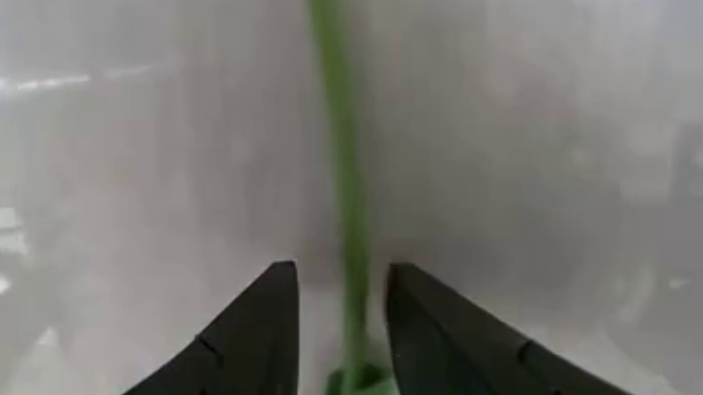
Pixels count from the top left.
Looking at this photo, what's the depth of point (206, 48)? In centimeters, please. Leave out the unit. 9.8
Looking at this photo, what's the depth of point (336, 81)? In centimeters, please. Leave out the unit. 9.6
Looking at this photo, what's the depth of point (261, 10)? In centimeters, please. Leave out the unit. 9.4
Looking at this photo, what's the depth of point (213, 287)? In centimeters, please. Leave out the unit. 11.0
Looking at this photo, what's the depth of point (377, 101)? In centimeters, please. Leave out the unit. 9.6
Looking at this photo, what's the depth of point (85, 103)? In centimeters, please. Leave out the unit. 10.4
